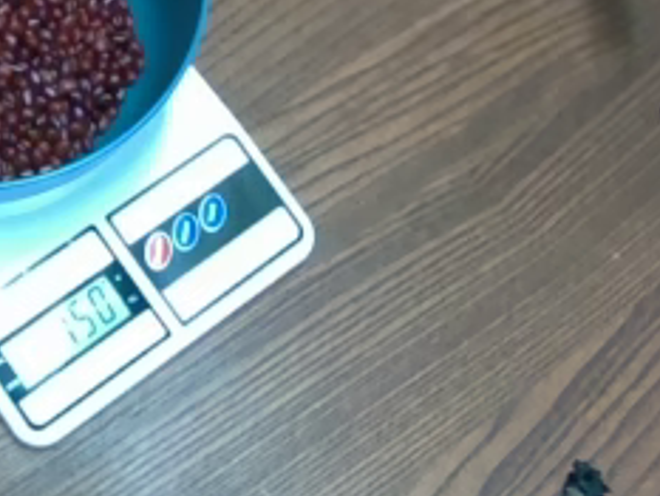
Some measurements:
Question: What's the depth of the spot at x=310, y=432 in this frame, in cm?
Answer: 39.5 centimeters

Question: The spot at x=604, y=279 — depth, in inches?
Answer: 17.9 inches

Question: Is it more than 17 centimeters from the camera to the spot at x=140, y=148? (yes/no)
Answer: yes

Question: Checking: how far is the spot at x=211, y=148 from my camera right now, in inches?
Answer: 15.5 inches

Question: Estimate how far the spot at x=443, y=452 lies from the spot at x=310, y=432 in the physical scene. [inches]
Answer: 2.2 inches

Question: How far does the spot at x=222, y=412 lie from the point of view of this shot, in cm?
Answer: 38.6 centimeters

